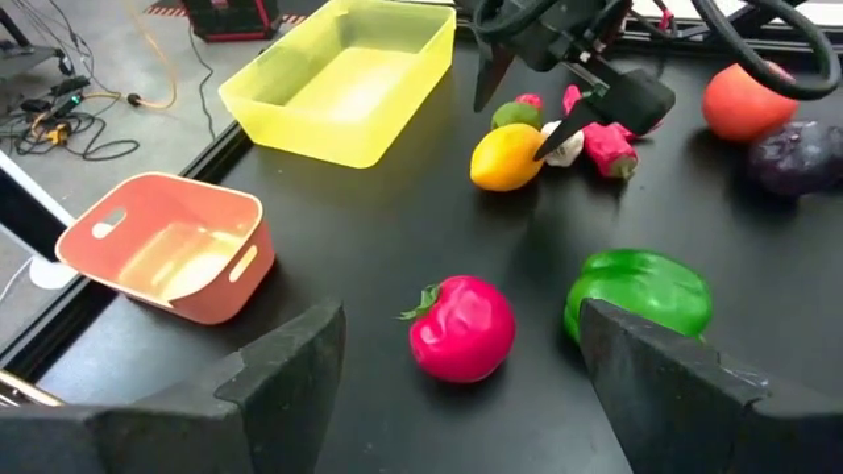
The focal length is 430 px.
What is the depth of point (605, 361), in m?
0.091
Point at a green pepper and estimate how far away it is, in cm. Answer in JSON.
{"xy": [636, 278], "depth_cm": 25.9}
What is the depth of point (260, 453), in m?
0.064
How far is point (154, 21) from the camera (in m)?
2.916
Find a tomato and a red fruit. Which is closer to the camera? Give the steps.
Tomato: pixel (464, 317), depth ≈ 25.6 cm
Red fruit: pixel (747, 111), depth ≈ 38.2 cm
Comparison: 25.6 < 38.2
Answer: tomato
